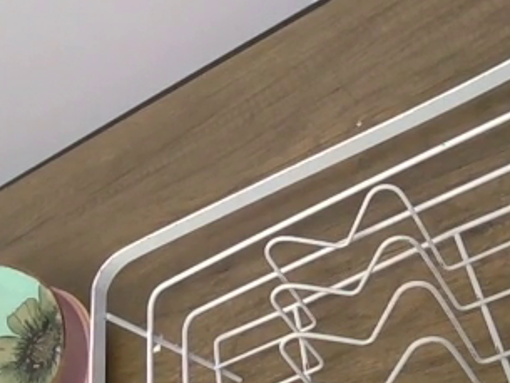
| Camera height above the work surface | 337mm. |
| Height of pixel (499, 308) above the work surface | 0mm. |
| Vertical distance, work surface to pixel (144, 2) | 71mm. |
